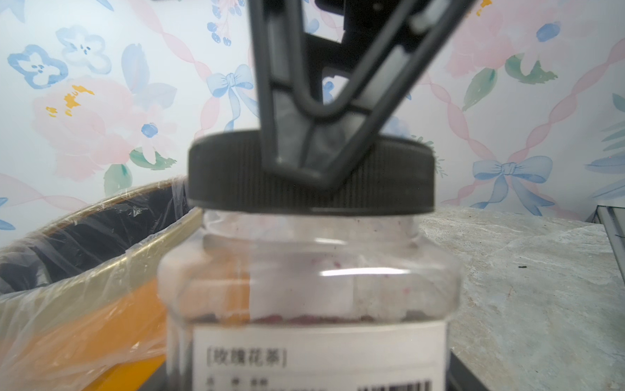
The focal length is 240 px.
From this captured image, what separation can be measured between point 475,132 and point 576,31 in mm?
212

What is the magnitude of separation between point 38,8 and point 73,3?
0.050 metres

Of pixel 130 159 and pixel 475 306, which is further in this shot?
pixel 130 159

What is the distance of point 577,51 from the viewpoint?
16.66 inches

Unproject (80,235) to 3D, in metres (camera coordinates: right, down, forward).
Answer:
(-0.302, 0.048, 0.304)

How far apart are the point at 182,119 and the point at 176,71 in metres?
0.098

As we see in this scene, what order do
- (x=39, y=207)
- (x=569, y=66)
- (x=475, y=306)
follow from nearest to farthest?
(x=475, y=306) → (x=39, y=207) → (x=569, y=66)

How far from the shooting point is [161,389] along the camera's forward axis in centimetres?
6.1

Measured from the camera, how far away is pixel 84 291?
164 mm

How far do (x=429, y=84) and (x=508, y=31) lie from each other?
160mm

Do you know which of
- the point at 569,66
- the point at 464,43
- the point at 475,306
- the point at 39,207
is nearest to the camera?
the point at 475,306

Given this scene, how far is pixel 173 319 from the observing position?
0.201 feet

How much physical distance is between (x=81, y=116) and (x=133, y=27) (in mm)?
195

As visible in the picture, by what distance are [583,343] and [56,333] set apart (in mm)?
538

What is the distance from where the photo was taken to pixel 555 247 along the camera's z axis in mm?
428

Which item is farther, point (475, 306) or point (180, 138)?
point (180, 138)

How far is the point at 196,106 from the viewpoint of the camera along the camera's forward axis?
57.6 cm

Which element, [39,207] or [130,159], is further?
[130,159]

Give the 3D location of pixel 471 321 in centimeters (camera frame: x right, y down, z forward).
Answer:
(23.3, 17.3, 34.7)

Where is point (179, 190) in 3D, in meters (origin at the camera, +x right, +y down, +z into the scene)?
(-0.197, -0.007, 0.349)

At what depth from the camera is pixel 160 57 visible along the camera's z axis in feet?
1.675

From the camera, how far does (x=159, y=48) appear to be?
508 mm

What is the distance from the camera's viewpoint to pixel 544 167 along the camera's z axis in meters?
0.518
